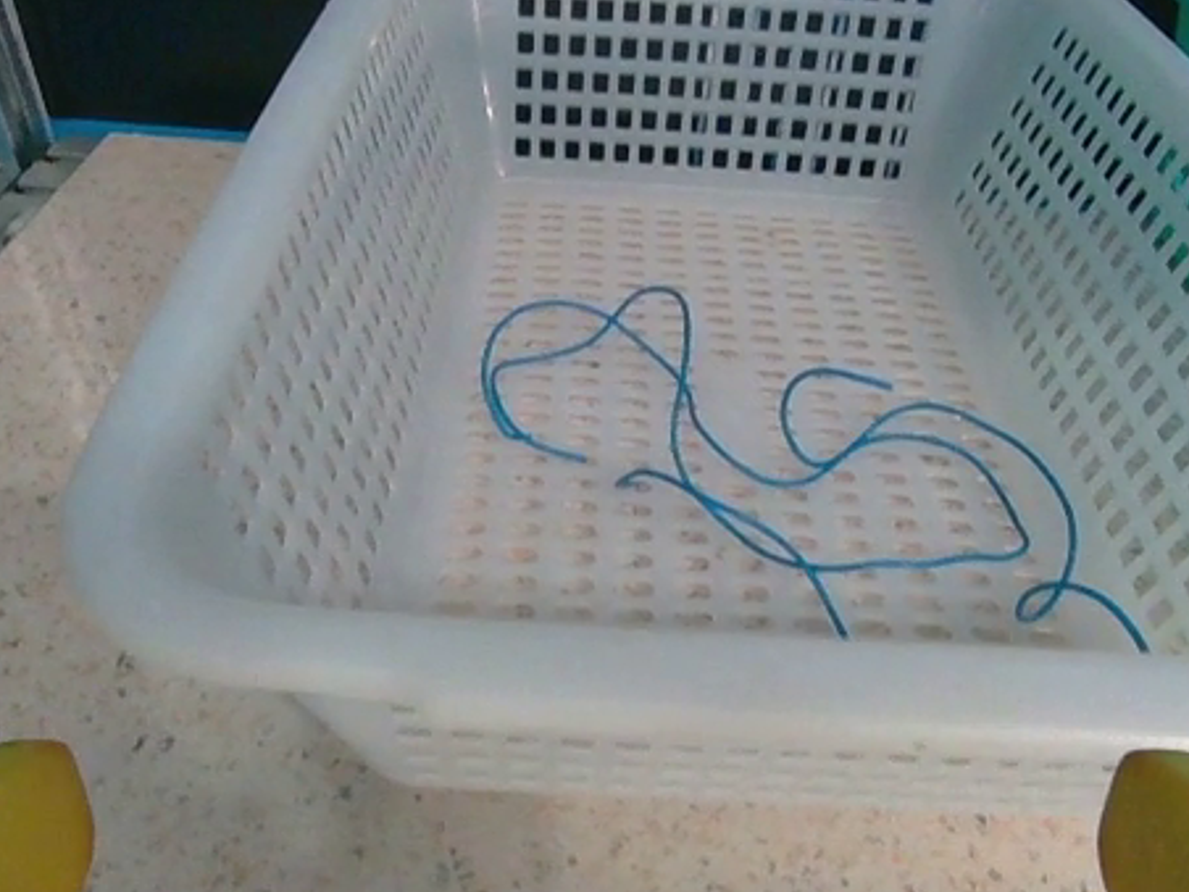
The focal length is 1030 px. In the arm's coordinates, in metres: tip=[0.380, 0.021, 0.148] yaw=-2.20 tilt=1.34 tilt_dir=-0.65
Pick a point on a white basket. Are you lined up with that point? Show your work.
White basket: pixel (524, 656)
Going straight down, the gripper lands: below the picture
Gap right in the picture ≈ -0.007 m
Gap up in the picture ≈ 0.039 m
Picture right, in the arm's axes = (cos(yaw), sin(yaw)) = (cos(-2.20), sin(-2.20)) = (-0.589, -0.808)
Picture up, in the arm's axes = (-sin(yaw), cos(yaw)) = (0.808, -0.589)
Move = gap right × picture right + gap up × picture up = -0.007 × (-0.589, -0.808) + 0.039 × (0.808, -0.589) = (0.036, -0.017) m
Goal = tip + move = (0.380, 0.021) + (0.036, -0.017) = (0.416, 0.004) m
Length of the move = √(0.036² + (-0.017)²) = 0.040 m
Lined up (within 0.02 m)? 0.040 ≥ 0.02, so no
